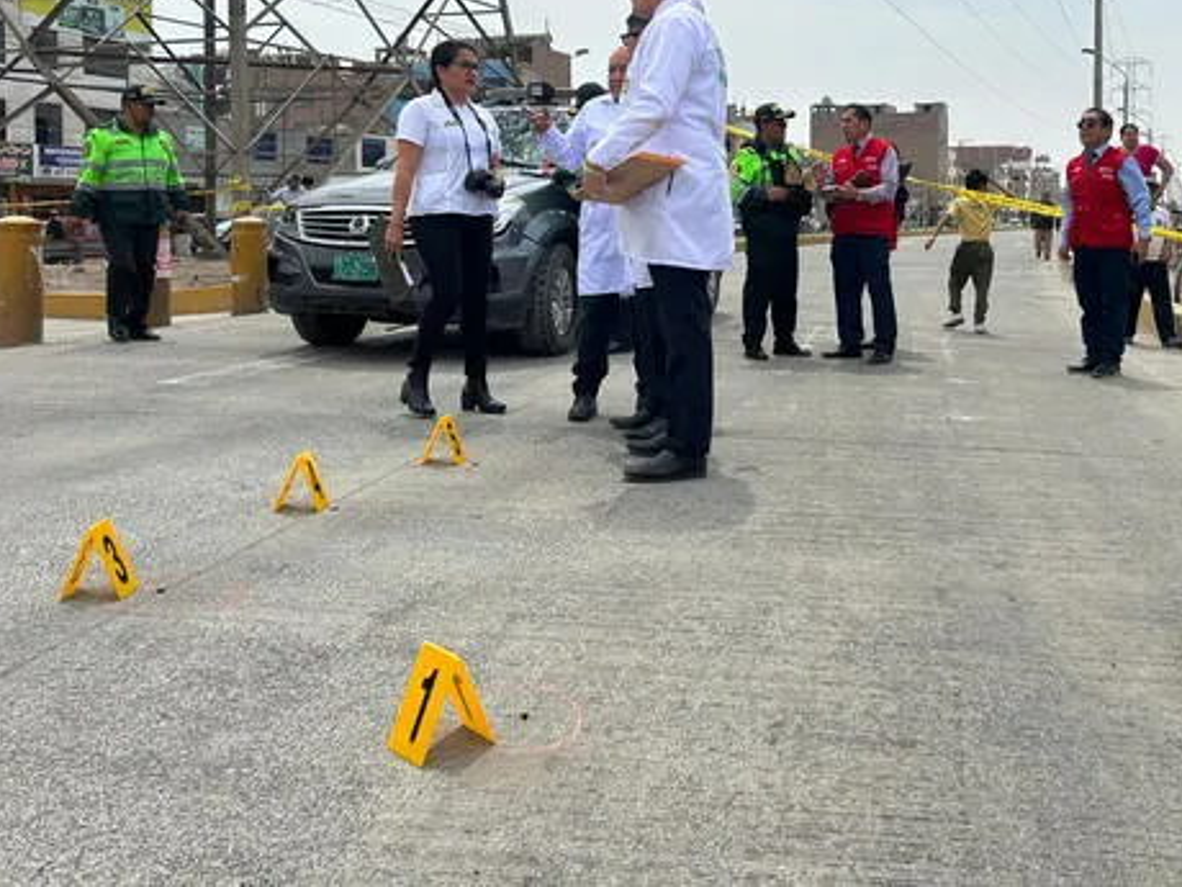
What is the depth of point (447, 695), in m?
2.494
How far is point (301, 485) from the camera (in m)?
4.307
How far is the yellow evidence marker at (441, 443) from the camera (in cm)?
511.3
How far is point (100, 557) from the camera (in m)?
3.375
